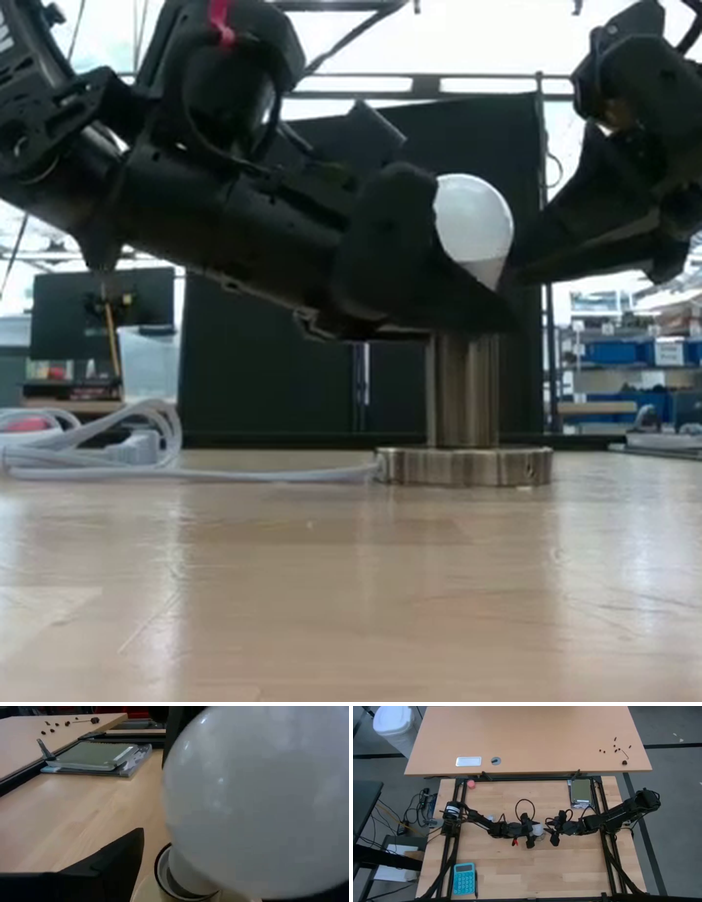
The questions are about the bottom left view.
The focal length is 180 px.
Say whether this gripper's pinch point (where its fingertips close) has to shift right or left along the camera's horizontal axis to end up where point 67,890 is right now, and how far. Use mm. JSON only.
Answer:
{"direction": "left", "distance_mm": 37}

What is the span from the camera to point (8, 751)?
52.0cm

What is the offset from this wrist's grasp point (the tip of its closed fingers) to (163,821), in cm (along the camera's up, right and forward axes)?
(-0.3, -2.7, 13.1)

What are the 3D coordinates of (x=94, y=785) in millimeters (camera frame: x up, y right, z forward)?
(37, -153, 331)

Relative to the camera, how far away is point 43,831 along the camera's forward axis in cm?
23.9

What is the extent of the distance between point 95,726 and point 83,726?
6.0 centimetres

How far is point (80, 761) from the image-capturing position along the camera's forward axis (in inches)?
15.11

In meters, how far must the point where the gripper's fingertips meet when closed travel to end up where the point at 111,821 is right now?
0.170

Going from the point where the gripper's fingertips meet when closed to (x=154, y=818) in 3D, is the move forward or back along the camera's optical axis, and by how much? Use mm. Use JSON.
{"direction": "forward", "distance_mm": 136}

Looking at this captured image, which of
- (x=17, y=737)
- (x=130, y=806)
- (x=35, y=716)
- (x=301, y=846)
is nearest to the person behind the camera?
(x=301, y=846)

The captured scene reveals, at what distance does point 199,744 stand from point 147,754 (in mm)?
378

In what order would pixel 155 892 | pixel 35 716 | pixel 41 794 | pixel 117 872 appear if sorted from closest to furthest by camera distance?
pixel 117 872 → pixel 155 892 → pixel 41 794 → pixel 35 716

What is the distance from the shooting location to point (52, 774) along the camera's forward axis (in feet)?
1.242

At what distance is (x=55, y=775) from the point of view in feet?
1.231

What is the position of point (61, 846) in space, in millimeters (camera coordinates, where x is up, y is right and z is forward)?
(-51, -141, 216)

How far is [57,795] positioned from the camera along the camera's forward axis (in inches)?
12.30

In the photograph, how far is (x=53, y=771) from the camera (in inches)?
14.96

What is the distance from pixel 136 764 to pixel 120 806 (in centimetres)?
13.9

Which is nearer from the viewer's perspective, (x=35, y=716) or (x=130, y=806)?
(x=130, y=806)

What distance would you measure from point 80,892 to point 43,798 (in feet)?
1.094

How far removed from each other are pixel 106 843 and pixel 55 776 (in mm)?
259

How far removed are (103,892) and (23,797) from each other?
1.176 ft

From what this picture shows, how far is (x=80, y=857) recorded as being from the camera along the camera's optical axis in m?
0.202

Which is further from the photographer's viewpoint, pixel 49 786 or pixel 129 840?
pixel 49 786

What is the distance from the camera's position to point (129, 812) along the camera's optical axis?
0.260 meters

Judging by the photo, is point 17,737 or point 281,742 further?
point 17,737

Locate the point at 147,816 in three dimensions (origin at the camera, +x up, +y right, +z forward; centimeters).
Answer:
(-1.5, -4.0, 25.1)
